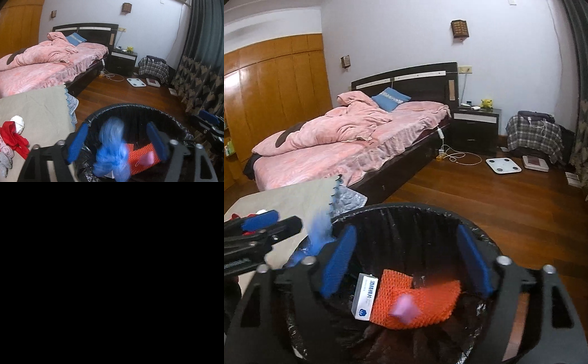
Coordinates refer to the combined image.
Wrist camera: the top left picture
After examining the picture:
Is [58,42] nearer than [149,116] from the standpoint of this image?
No

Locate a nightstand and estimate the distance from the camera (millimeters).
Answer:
(123,60), 1730 millimeters

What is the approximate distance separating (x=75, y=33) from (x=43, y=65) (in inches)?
62.53

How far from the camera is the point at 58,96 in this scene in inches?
13.56

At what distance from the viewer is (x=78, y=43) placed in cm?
179.1

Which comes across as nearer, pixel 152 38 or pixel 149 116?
pixel 149 116

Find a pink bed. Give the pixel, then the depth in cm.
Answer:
(38, 68), 67.3 cm

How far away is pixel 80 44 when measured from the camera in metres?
1.776

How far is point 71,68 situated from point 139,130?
87.2 cm

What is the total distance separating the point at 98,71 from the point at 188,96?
152.5cm

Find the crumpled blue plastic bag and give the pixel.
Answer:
[112,153]

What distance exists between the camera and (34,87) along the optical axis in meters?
0.504

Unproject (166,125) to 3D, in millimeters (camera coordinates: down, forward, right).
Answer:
(125, 296, 197)

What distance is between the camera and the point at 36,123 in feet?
0.718

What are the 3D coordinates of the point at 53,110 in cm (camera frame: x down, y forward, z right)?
(6.3, 27.7, -19.8)

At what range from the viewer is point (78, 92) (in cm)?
113.8

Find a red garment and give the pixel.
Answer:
(11, 136)

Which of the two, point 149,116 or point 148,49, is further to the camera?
point 148,49

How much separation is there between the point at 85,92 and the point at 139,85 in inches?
36.23

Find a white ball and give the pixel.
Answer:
(18,126)

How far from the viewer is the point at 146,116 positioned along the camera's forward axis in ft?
1.093

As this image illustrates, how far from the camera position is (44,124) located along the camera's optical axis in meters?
0.224

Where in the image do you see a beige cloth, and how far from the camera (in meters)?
[38, 109], 0.263 meters
